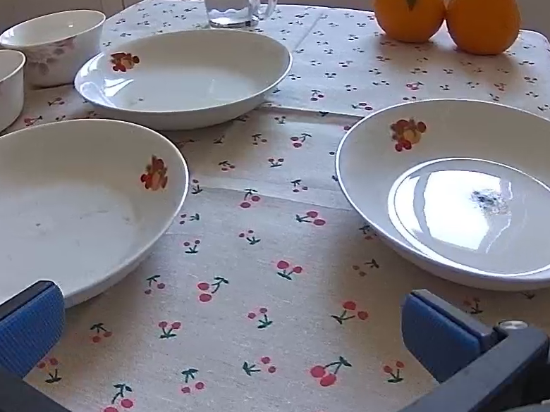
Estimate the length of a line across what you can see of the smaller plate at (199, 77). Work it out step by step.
True size ≈ 17.3 cm
Opposite edges: (79, 92), (290, 68)
Apparent size = √((290 - 79)² + (92 - 68)²) = 212 px
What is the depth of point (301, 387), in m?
0.207
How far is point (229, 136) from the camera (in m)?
0.388
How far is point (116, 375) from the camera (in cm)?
21.7
